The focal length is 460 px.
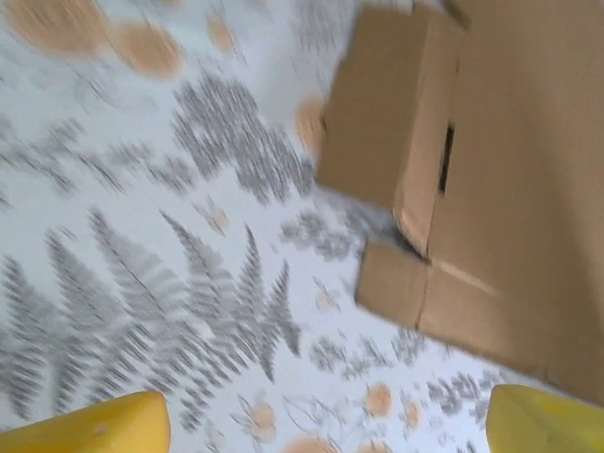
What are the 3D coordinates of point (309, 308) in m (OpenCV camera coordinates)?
(0.004, 0.045, 0.247)

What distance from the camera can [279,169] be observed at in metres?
0.26

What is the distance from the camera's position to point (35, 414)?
0.17m

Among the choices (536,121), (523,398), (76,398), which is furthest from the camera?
(536,121)

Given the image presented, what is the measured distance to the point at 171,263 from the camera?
0.21 meters

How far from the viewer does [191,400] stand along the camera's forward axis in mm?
205

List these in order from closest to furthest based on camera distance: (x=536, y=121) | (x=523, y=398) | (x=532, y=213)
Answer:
(x=523, y=398) → (x=532, y=213) → (x=536, y=121)

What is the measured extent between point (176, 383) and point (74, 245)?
0.07 m

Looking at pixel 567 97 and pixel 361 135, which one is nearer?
pixel 361 135

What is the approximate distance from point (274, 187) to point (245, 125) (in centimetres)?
3.7

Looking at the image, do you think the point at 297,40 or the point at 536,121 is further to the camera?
the point at 536,121

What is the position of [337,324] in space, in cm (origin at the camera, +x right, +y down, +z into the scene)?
(2.0, 5.5, 25.4)

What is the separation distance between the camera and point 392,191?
0.26 metres

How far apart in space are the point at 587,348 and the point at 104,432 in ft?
1.35

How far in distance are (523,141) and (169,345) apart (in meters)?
0.33

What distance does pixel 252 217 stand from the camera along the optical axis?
24.2 centimetres

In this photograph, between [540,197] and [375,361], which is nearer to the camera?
[375,361]

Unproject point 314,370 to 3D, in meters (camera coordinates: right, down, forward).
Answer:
(0.007, 0.077, 0.240)

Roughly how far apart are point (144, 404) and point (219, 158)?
6.70 inches

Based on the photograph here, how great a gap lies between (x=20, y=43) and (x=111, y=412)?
188mm

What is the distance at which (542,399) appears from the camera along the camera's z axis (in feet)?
0.25

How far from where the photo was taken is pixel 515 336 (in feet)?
1.07

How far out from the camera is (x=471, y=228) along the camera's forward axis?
0.33 metres
